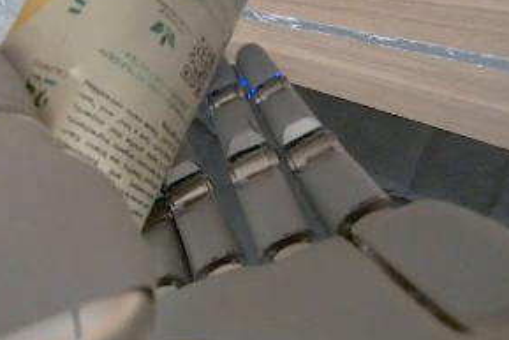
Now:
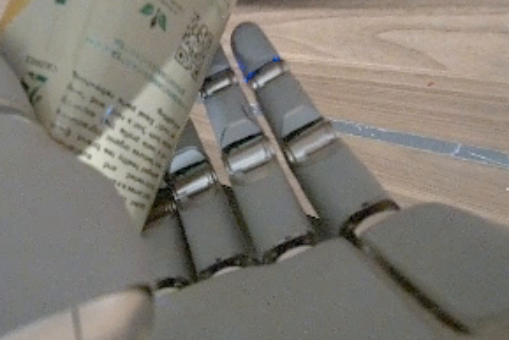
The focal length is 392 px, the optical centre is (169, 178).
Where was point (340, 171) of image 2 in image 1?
moved
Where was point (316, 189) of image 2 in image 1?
on the gripper
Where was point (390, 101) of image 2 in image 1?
[507, 30]
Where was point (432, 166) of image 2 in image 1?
out of view
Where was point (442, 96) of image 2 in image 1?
out of view
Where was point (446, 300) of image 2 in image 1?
on the gripper
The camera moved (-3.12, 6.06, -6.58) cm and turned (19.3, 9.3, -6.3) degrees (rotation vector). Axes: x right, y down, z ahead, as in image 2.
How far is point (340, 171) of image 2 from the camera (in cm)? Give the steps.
In image 1: it moved, so can't triangulate
Depth ≈ 9.9 cm
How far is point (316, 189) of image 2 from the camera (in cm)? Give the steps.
In image 1: it moves with the camera, so can't triangulate
Depth ≈ 10.1 cm
